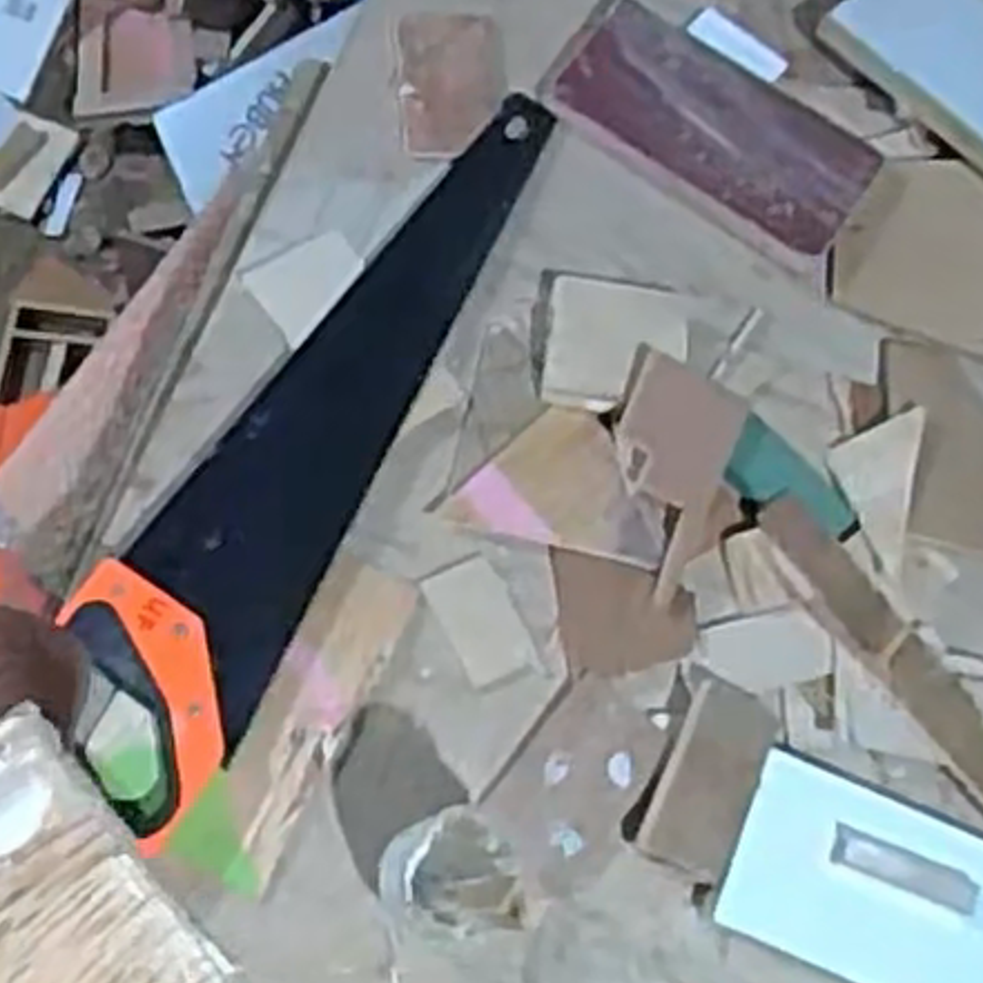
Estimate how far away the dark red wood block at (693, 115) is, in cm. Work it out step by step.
Endpoints: (569, 39), (849, 219)
Physical span ≈ 20.5 cm
Span in the image = √((849 - 569)² + (219 - 39)²) = 333 px
Focal length ≈ 1450 px
Distance = focal length · physical span / span in the image = 1450 · 20.5 / 333 = 89.3 cm
